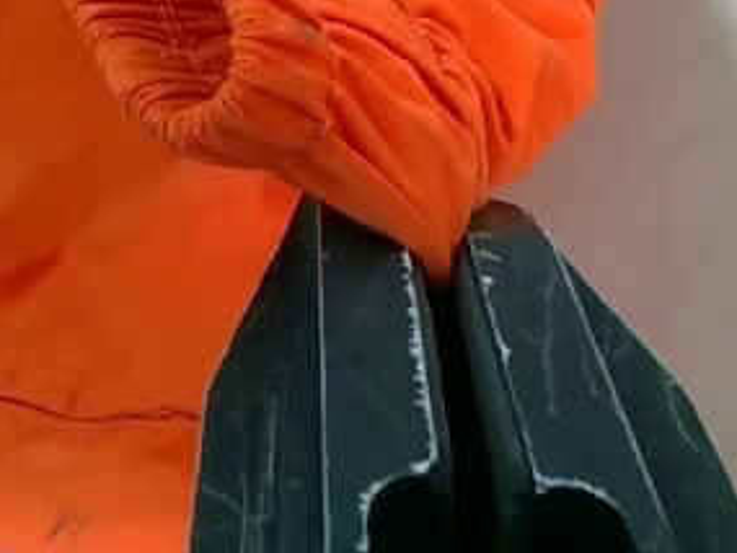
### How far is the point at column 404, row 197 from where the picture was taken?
7.3 centimeters

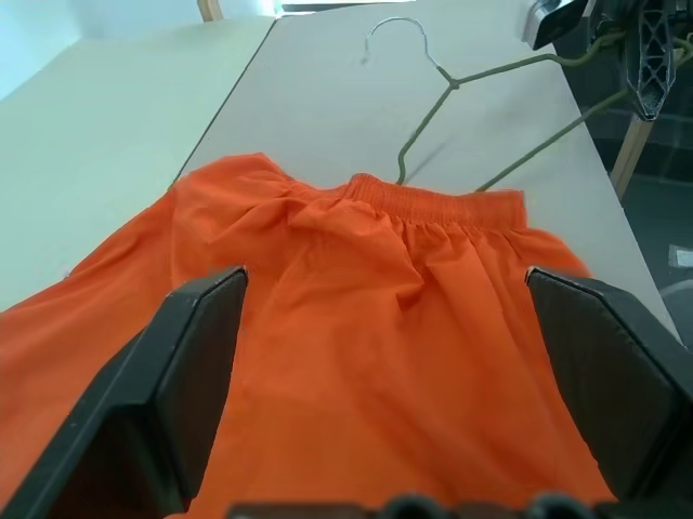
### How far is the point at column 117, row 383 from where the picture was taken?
6.2 centimeters

